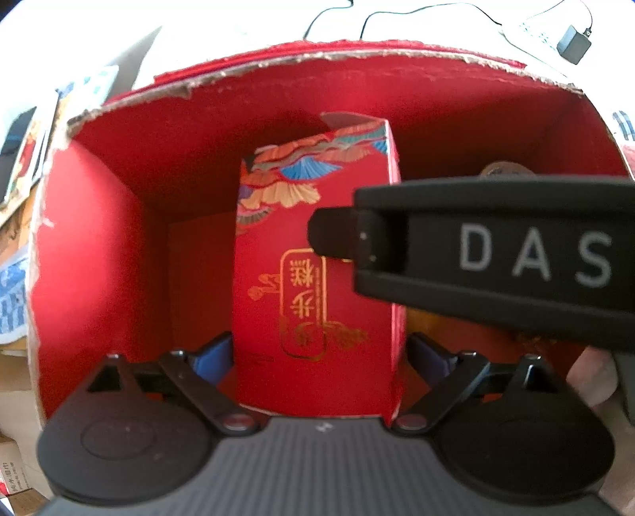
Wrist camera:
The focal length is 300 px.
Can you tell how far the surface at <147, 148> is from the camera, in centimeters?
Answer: 12.0 cm
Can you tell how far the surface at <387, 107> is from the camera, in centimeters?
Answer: 13.0 cm
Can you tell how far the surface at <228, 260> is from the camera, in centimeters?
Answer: 20.0 cm
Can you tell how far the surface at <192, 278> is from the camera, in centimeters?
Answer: 19.6 cm
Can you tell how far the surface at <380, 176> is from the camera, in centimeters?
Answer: 11.1 cm
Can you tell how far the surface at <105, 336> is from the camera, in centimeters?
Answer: 10.9 cm
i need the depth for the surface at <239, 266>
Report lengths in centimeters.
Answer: 13.5 cm
